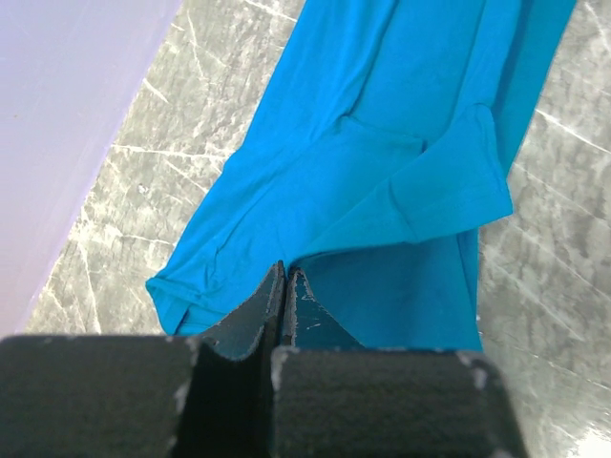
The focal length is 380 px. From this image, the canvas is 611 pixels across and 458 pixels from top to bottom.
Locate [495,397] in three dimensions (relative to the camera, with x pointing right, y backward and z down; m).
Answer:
(0.016, -0.031, 0.014)

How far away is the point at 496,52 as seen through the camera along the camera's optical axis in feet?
0.918

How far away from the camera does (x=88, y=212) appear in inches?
17.70

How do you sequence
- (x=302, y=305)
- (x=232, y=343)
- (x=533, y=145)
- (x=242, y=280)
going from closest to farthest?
(x=232, y=343)
(x=302, y=305)
(x=533, y=145)
(x=242, y=280)

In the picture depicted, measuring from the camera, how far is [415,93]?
1.016ft

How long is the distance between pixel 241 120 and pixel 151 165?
122mm

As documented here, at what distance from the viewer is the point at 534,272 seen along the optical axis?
246 mm

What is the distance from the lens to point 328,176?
0.318 m

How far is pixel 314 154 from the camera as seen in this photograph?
329 mm

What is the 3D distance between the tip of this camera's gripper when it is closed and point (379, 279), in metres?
0.127

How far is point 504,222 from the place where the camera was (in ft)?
0.855

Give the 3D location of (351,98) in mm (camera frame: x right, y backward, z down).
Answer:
(42, -326, -116)

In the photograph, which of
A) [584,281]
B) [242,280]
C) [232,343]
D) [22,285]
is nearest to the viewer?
[232,343]

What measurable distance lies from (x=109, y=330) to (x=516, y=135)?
1.364 feet

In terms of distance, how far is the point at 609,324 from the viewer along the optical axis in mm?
224

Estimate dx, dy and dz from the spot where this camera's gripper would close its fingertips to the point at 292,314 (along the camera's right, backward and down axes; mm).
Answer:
(3, 53, 4)

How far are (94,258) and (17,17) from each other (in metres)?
0.248

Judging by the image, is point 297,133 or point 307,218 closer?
point 307,218

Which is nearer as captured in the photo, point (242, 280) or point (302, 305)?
point (302, 305)

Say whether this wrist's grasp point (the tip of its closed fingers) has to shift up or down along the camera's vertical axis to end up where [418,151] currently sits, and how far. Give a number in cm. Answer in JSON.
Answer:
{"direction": "up", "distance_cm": 8.0}

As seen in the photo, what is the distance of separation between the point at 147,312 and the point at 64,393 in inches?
14.79

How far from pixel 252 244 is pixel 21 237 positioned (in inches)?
11.45

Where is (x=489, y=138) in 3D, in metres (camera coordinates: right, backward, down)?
(0.129, -0.259, -0.065)

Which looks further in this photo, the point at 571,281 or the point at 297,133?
the point at 297,133

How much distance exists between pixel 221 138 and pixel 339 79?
135mm

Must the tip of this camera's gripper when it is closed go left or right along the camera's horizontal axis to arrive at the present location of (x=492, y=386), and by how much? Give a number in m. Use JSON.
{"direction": "right", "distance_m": 0.022}

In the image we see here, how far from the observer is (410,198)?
0.253 m
